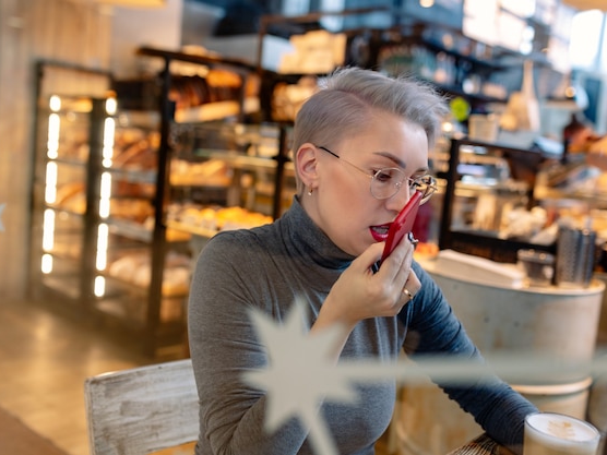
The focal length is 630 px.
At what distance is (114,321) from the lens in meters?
2.27

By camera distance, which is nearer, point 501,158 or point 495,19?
point 495,19

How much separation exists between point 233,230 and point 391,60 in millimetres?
3315

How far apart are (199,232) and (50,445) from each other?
0.88m

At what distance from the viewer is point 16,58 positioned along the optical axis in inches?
71.0

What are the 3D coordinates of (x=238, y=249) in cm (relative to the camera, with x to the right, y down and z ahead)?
(-10, 3, 98)

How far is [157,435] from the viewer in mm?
1283

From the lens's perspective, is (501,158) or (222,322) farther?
(501,158)

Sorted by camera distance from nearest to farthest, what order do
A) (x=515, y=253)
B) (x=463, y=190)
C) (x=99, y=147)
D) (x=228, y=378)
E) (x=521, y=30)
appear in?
(x=228, y=378) → (x=521, y=30) → (x=515, y=253) → (x=463, y=190) → (x=99, y=147)

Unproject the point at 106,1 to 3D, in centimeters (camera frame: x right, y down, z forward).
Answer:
(-71, -82, 228)

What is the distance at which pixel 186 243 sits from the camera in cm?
267

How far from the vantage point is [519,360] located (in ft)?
4.10

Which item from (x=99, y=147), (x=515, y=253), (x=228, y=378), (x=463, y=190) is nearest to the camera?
(x=228, y=378)

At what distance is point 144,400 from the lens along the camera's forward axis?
1.25 metres

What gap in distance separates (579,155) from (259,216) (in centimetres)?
153

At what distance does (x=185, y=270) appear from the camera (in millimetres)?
2507

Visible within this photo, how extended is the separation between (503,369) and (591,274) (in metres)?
0.77

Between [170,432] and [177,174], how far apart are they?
91.1 inches

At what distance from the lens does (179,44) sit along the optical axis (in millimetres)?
3457

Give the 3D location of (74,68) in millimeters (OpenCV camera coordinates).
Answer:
(-796, -555, 2197)

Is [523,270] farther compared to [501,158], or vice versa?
[501,158]

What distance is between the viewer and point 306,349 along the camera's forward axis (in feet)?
2.82

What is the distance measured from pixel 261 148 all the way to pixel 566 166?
1500mm
